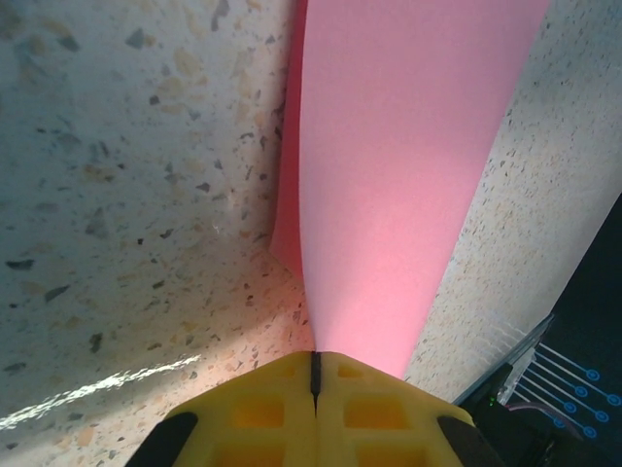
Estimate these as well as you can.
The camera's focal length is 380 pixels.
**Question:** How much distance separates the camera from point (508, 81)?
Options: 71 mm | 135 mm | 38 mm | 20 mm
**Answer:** 135 mm

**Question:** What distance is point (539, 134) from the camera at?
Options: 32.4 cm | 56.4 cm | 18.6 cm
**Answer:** 18.6 cm

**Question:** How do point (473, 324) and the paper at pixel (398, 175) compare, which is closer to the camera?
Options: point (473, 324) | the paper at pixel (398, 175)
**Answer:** the paper at pixel (398, 175)

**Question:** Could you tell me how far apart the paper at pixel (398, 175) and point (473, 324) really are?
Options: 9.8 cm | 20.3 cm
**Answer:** 20.3 cm

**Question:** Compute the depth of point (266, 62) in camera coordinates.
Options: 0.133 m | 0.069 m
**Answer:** 0.069 m

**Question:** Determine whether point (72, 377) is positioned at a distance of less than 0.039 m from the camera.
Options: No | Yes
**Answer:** No

